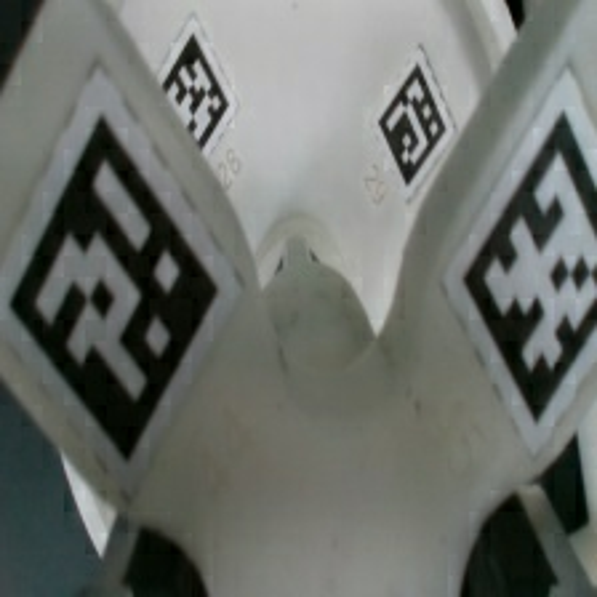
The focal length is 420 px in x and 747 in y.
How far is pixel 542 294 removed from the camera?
63 mm

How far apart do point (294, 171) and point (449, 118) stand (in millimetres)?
64

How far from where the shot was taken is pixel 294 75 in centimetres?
16.8

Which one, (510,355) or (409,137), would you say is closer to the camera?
(510,355)

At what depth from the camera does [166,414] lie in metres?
0.061

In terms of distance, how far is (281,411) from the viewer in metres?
0.064

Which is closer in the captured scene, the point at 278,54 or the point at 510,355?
the point at 510,355

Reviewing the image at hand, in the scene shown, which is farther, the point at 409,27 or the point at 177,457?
the point at 409,27

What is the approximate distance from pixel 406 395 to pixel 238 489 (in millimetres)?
28

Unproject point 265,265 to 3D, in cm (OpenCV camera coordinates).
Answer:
(-1.5, -0.7, 17.2)

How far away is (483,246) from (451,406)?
0.015 m

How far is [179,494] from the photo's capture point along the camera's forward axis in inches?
2.54

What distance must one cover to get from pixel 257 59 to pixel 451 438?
12.5 centimetres

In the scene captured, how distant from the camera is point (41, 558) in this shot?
0.192m

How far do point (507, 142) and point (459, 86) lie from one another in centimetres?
12.3

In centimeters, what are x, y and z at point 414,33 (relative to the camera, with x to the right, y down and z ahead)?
(4.4, -5.8, 16.8)

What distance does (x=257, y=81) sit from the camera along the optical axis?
6.57 inches

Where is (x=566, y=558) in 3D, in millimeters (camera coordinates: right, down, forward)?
(43, 24, 69)

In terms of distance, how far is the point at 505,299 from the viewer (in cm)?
6.2

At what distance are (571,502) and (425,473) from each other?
17.3cm

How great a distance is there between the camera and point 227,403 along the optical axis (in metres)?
0.063

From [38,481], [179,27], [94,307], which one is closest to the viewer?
[94,307]

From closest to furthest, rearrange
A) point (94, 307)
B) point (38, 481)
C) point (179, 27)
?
point (94, 307) < point (179, 27) < point (38, 481)
